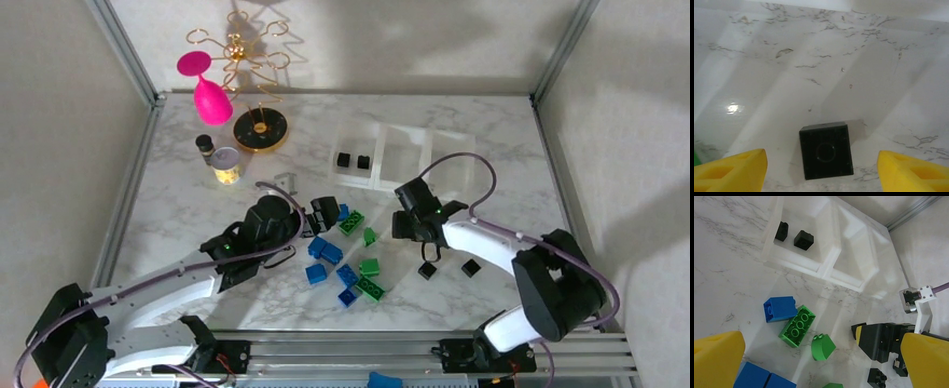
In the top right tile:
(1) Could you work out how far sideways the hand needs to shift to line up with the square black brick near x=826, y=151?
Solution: From here, 0.3 centimetres to the right.
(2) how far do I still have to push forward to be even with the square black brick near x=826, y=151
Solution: Roughly 0.8 centimetres ahead of the tips.
